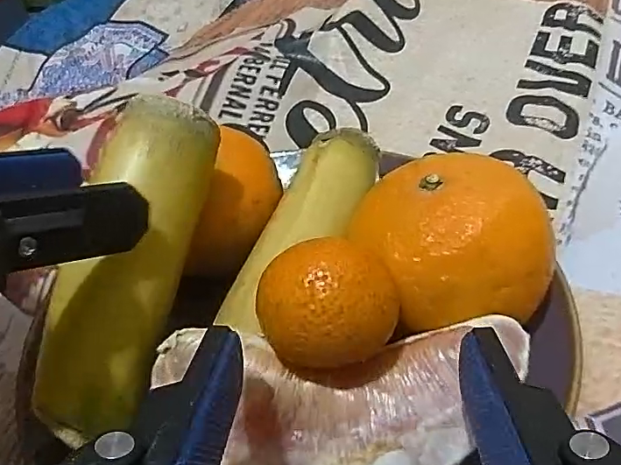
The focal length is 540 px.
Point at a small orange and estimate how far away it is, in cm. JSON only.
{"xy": [326, 296], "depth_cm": 13.0}
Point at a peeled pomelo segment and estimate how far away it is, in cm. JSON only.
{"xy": [355, 439], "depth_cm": 13.0}
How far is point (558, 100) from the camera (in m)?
0.274
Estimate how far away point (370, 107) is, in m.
0.297
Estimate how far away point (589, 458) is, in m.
0.071
